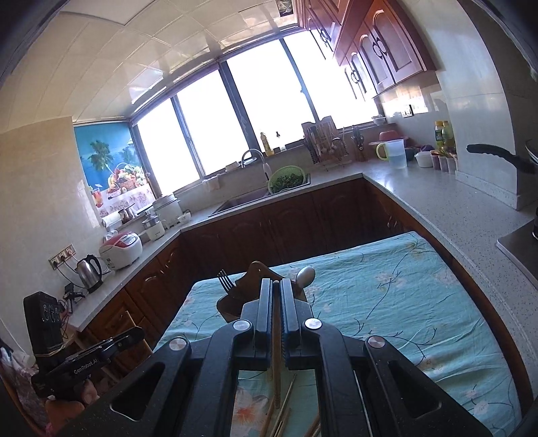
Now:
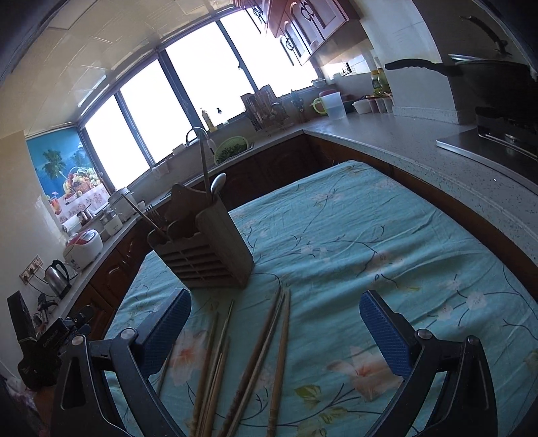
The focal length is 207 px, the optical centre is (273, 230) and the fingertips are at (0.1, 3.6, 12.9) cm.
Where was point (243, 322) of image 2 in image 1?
[305, 397]
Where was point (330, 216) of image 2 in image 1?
[392, 306]
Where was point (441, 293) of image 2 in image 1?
[460, 399]
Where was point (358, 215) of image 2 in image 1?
[416, 310]
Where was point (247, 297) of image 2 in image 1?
[310, 375]
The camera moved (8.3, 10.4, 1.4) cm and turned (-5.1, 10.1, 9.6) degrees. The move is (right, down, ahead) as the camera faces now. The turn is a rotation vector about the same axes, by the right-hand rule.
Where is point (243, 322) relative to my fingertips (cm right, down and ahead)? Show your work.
In image 1: (305, 397)
Lens distortion: too large to triangulate
Depth ≈ 25.0 cm
Right of the camera ≈ -3.9 cm
Down from the camera ≈ 12.2 cm
Offset = (right, down, depth) - fingertips = (-3.9, 12.2, 25.0) - (0.1, 3.6, 12.9) = (-4.0, 8.6, 12.1) cm
Would the fingertips close on that exact spot? no
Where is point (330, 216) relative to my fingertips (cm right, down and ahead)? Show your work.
In image 1: (392, 306)
Lens distortion: too large to triangulate
Depth ≈ 36.2 cm
Right of the camera ≈ 10.3 cm
Down from the camera ≈ -2.3 cm
Offset = (right, down, depth) - fingertips = (10.3, -2.3, 36.2) - (0.1, 3.6, 12.9) = (10.2, -5.9, 23.3) cm
Would the fingertips close on that exact spot? no
